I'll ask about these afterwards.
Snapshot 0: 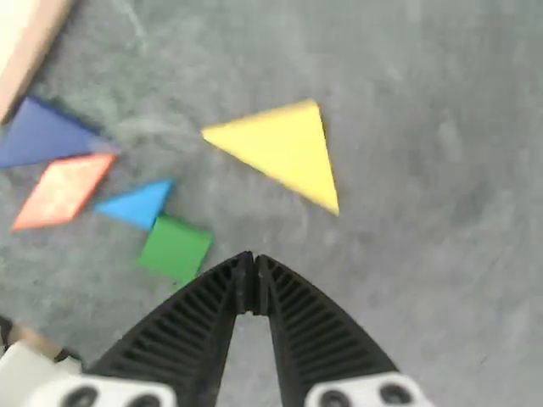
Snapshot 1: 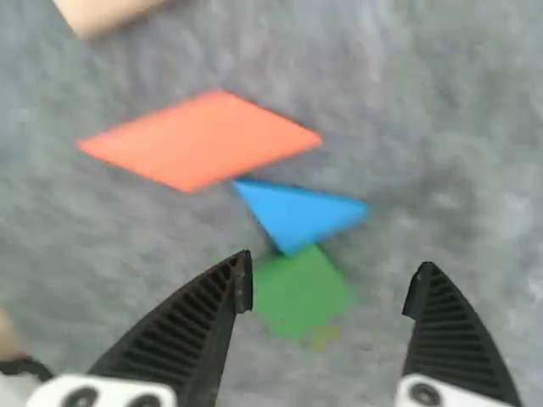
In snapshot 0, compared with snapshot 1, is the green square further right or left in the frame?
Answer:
Left
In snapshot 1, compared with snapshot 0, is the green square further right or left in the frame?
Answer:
Right
